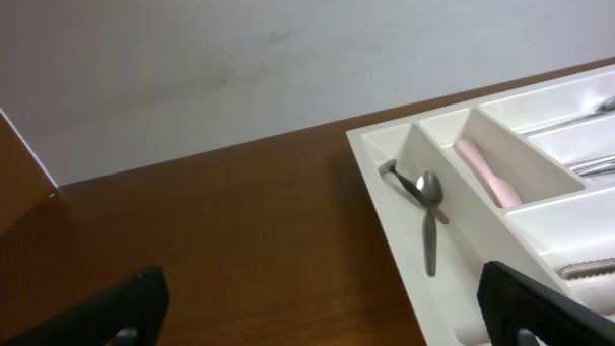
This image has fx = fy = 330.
The gripper must shift which way to line up with the white cutlery tray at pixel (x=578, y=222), left or right? Answer: Right.
How far does the hand need to go straight ahead to be even with the white cutlery tray? A rough figure will do. Answer: 0.15 meters.
